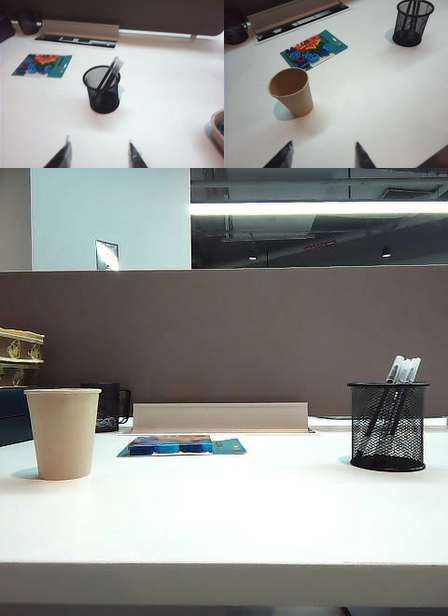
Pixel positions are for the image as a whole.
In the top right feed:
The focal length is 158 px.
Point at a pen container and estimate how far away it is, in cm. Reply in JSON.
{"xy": [412, 22], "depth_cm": 40.4}
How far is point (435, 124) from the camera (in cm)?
31.2
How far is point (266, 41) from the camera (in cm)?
55.7
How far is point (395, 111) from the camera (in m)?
0.339
